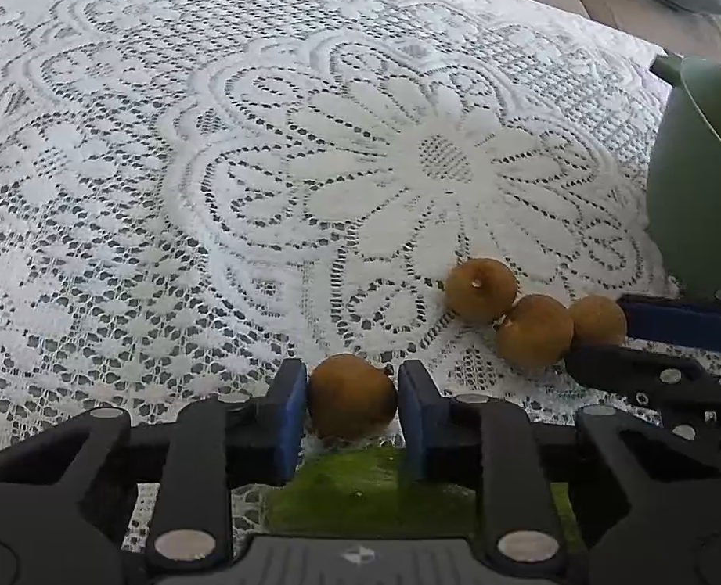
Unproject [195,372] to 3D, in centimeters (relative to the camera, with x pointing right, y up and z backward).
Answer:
(-5.1, -2.5, -17.4)

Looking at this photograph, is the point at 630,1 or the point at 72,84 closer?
the point at 72,84

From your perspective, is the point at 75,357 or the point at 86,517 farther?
the point at 75,357

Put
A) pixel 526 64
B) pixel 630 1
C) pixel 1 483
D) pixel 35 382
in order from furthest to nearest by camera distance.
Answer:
pixel 630 1, pixel 526 64, pixel 35 382, pixel 1 483

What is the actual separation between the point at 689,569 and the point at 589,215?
256 mm

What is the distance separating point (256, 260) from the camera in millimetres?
207

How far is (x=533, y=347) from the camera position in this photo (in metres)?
0.198

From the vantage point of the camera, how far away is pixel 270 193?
0.763 ft

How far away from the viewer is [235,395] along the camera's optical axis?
17.3 centimetres

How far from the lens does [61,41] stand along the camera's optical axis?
0.855 ft

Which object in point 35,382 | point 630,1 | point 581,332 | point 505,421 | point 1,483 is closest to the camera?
point 1,483

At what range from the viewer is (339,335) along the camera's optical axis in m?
0.199

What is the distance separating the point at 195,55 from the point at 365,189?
0.409 ft

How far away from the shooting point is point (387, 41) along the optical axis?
0.343 m

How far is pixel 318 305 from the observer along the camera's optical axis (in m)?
0.203

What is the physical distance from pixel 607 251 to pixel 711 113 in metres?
0.136

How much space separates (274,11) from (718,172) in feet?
0.889

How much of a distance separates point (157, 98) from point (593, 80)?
319 millimetres

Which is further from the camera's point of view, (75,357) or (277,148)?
(277,148)

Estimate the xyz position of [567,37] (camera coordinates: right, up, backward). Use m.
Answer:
(0.177, 0.213, -0.440)

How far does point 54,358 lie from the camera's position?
0.163m

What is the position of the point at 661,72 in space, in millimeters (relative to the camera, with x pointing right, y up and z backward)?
(149, 105, -245)

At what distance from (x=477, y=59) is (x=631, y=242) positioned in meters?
0.168
